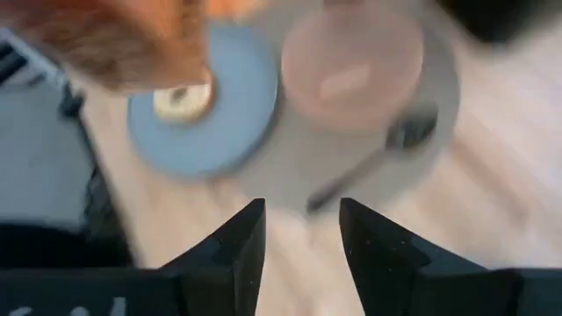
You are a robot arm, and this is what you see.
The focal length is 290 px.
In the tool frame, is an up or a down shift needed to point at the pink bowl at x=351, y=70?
Up
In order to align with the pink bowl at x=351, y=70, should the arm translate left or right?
Right
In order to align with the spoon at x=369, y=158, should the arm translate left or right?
Right
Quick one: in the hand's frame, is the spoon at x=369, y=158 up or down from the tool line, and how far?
Down: 3.0 inches
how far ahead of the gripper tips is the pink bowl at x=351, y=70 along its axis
11.9 inches
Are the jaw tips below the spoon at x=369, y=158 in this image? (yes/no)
Yes
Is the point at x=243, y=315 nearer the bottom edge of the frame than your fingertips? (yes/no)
Yes
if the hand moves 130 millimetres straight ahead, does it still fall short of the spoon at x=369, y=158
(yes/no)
Yes
